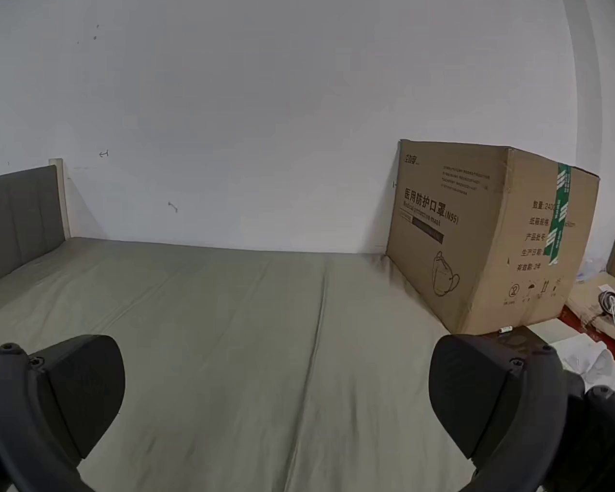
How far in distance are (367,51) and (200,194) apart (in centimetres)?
89.8

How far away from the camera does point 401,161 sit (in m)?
1.061

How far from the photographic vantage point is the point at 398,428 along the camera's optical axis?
411mm

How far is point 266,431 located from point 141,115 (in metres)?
1.129

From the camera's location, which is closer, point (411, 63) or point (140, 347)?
point (140, 347)

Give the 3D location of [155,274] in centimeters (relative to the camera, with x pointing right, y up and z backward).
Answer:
(-50.1, -10.9, -81.9)

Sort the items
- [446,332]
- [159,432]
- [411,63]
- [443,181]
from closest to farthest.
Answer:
[159,432]
[446,332]
[443,181]
[411,63]

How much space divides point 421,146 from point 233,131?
0.706m

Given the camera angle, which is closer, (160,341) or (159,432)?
(159,432)

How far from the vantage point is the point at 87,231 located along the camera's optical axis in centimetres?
100.7

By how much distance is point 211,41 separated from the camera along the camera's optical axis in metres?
0.806

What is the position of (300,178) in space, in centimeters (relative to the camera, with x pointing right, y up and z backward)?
(-2.3, 26.5, -105.3)

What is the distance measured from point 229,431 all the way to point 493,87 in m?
1.553

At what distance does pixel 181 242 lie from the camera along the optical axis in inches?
42.66

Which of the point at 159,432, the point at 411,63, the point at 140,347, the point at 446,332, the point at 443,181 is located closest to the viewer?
the point at 159,432

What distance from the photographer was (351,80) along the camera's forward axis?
932 millimetres

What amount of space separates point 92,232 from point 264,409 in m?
1.139

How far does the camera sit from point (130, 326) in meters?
0.561

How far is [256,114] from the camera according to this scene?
940mm

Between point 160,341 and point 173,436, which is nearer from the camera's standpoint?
point 173,436

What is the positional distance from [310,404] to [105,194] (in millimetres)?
1137

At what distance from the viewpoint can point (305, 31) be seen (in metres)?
0.837

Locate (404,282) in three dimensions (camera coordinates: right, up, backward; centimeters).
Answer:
(34.7, -13.6, -94.9)
